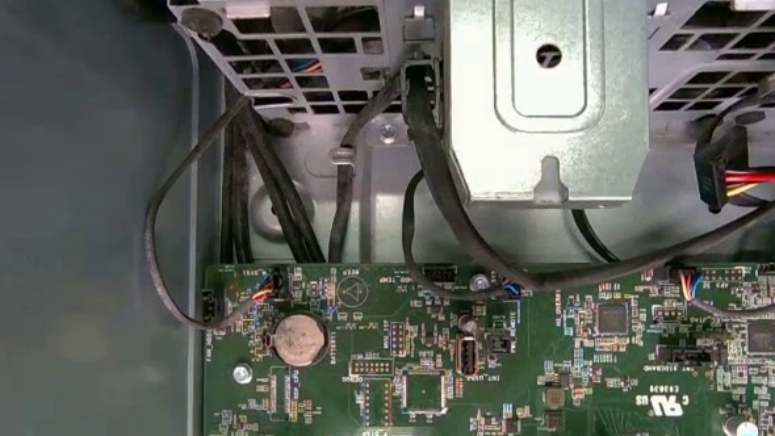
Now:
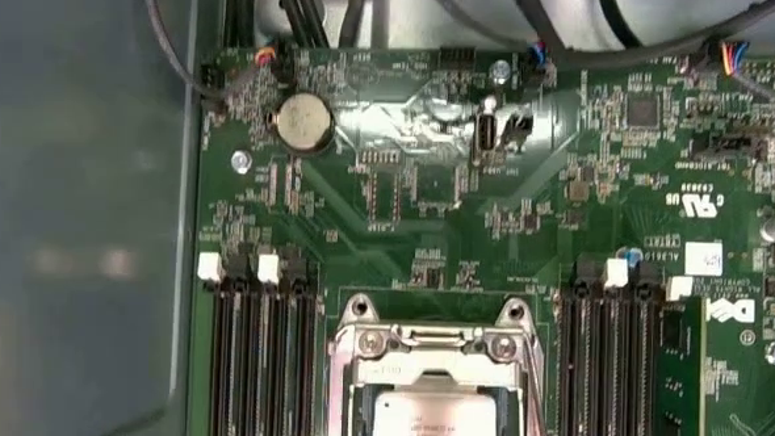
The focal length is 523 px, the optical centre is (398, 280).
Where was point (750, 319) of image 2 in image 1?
out of view
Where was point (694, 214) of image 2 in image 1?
[662, 413]
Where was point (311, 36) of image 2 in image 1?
[303, 239]
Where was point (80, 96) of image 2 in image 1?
[99, 402]
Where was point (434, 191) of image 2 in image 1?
[422, 398]
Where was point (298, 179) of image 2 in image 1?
[296, 388]
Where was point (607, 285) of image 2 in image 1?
out of view
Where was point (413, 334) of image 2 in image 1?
out of view
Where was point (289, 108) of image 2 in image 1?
[285, 328]
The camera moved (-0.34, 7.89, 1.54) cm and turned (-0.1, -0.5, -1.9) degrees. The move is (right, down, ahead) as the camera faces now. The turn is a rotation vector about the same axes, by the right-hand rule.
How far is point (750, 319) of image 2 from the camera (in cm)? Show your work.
Same point in image 1: out of view, so can't triangulate
Depth by eye ≈ 18.3 cm
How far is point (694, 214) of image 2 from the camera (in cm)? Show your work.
Same point in image 1: (662, 413)
Lens distortion: small
Corrected for the turn = (662, 413) rotated by (0.1, 0.5, 1.9) degrees = (663, 421)
Disparity in y = 421 - 214 = 207 px
Pixels from centre = 421 - 280 = 141 px
Depth = (focal length * move down - pixels from centre * move ahead) / disparity = (523 * 7.89 - 141 * 1.54) / 207 = (4126.47 - 217.14) / 207 = 3909.33 / 207 = 18.9 cm
